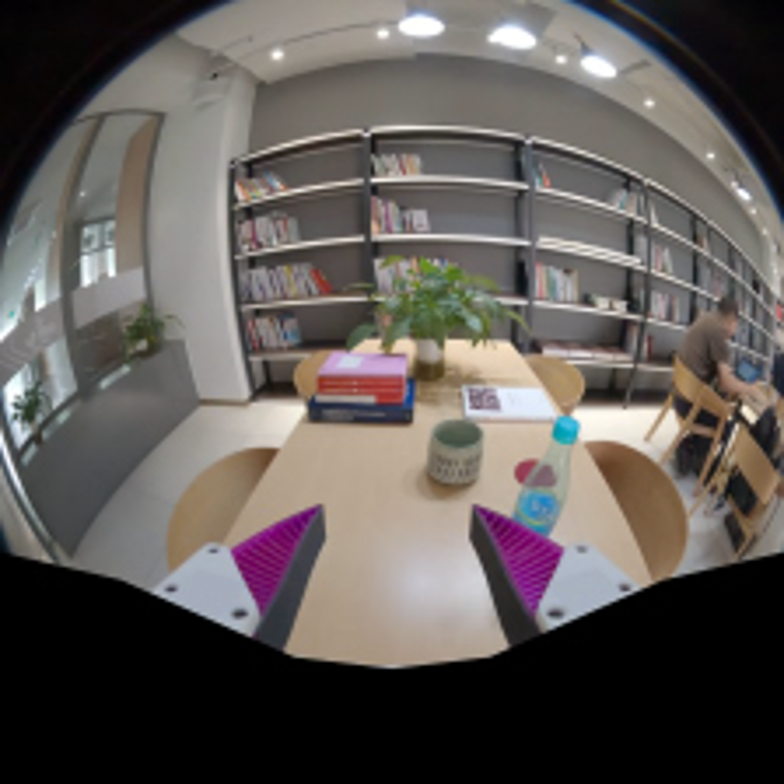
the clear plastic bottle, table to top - 0.22 m
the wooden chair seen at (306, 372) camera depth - 1.10 m
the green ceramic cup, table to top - 0.09 m
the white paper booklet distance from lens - 0.78 m
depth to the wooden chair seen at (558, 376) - 1.12 m
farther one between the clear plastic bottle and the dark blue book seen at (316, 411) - the dark blue book
